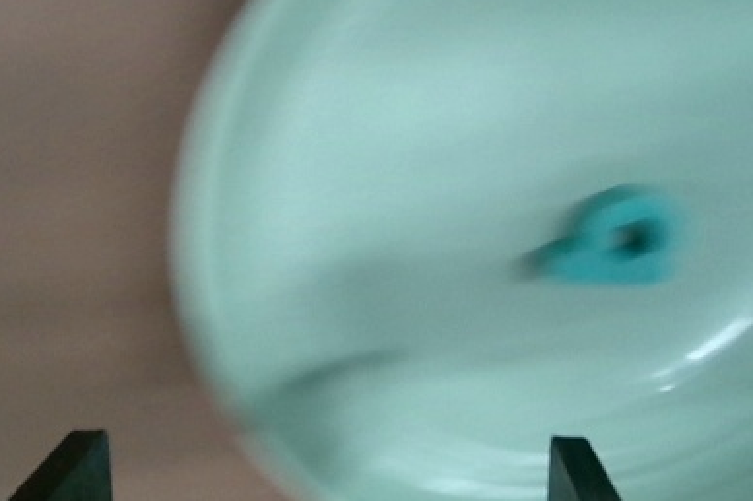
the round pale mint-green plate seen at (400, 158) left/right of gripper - right
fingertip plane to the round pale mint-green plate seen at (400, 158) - 2.2 cm
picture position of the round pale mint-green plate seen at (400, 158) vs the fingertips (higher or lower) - higher
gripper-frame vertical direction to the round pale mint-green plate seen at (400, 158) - up
